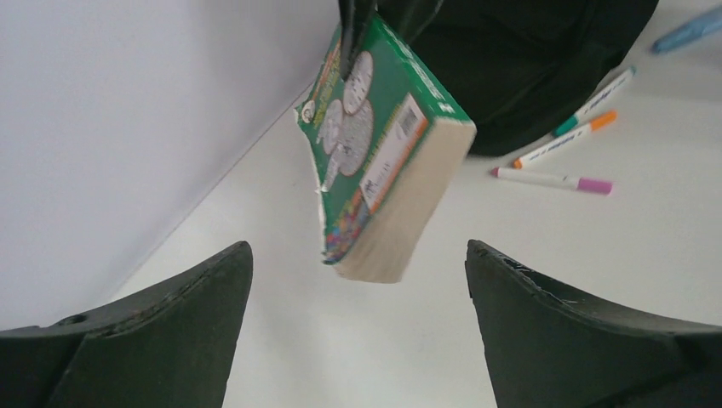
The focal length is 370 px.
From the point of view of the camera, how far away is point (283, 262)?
1.687 feet

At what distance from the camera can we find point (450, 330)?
37.0 cm

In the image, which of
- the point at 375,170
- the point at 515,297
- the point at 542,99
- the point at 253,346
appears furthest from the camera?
the point at 253,346

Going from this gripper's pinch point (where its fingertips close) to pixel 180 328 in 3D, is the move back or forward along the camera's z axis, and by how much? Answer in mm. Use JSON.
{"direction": "back", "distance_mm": 60}

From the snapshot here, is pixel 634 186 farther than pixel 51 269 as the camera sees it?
No

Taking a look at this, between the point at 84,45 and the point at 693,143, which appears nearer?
the point at 693,143

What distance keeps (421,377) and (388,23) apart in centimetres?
32.0

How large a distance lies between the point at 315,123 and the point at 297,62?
47.0cm

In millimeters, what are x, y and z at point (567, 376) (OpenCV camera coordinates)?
(43, 36, 76)

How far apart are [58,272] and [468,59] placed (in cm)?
72.6

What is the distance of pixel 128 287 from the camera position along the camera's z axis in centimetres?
64.0

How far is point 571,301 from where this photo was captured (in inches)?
3.32

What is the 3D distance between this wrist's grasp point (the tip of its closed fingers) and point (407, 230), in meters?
0.070

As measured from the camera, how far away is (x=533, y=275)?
0.104 metres

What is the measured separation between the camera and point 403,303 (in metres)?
0.407

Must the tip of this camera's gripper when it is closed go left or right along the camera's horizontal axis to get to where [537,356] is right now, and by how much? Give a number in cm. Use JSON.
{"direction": "right", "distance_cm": 4.4}

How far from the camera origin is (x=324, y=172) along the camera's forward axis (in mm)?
289

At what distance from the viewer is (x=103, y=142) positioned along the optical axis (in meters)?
0.574

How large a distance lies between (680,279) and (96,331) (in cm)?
40.8

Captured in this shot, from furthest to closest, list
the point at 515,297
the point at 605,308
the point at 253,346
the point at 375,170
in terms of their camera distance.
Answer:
1. the point at 253,346
2. the point at 375,170
3. the point at 515,297
4. the point at 605,308

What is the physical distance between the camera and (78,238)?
60.3 cm

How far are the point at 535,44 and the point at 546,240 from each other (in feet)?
0.805

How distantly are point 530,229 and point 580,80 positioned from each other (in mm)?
179

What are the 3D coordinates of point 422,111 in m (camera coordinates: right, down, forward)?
(0.030, -0.048, 0.185)

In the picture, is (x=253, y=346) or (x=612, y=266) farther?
(x=253, y=346)

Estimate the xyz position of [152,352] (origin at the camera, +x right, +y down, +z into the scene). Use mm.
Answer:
(-45, 32, 78)

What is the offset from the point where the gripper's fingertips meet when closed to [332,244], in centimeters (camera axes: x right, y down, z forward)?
(-1.9, 0.9, 9.9)
